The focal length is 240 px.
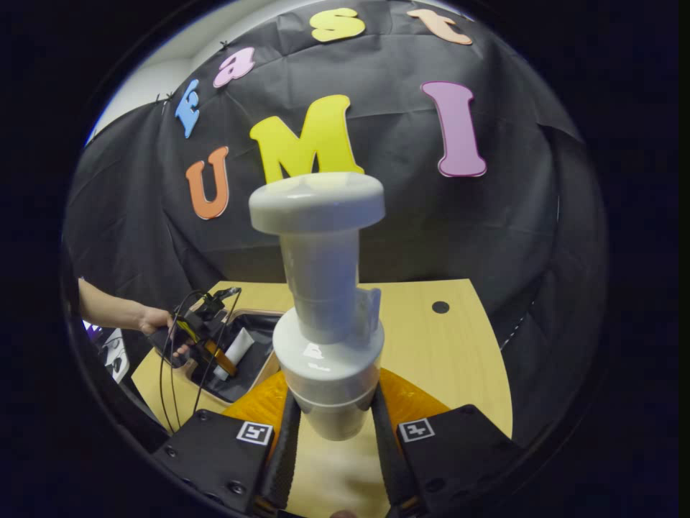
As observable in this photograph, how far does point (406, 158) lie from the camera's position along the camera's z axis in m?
0.587

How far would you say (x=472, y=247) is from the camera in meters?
0.672

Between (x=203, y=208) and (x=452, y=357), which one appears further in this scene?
(x=203, y=208)

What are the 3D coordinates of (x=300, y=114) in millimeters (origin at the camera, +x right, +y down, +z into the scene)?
(-125, -504, 585)

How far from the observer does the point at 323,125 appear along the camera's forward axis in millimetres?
589

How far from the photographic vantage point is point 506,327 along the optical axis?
2.599ft

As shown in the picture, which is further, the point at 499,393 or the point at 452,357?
the point at 452,357

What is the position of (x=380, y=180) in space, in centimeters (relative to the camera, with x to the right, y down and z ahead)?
(10.3, -25.5, 63.9)

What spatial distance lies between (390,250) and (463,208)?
27.9 centimetres

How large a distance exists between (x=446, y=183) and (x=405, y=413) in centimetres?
65.9

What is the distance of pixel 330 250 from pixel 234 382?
63.9 cm

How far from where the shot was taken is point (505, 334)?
814 mm

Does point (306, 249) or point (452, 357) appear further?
point (452, 357)

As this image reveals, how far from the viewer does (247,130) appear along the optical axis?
0.644 metres

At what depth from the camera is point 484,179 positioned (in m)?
0.560

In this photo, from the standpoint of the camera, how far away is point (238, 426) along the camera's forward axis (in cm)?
6.3

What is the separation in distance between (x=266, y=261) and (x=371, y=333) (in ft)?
2.885
